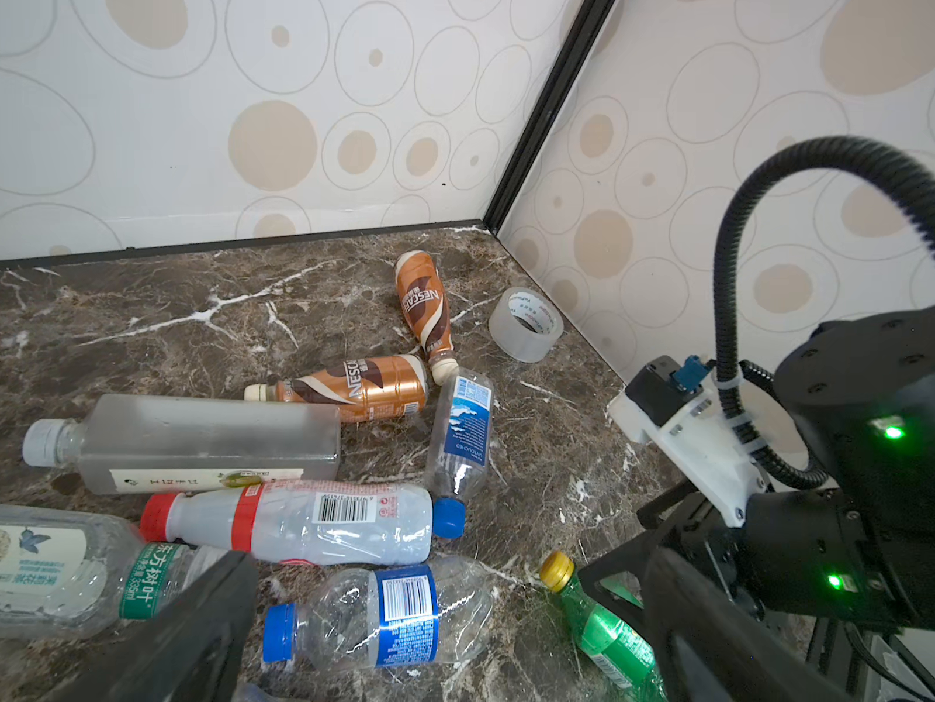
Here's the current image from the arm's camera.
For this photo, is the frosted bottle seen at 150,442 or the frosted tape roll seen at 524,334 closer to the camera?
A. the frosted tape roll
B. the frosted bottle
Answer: B.
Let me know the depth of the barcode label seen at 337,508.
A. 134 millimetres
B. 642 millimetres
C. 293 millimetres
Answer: C.
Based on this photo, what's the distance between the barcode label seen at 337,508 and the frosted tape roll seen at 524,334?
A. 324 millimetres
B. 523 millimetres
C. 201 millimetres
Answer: A.
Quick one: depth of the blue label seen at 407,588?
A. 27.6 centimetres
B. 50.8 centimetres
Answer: A.
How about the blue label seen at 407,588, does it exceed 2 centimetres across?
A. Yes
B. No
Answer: A.
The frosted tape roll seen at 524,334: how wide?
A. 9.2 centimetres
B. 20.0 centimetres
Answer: A.
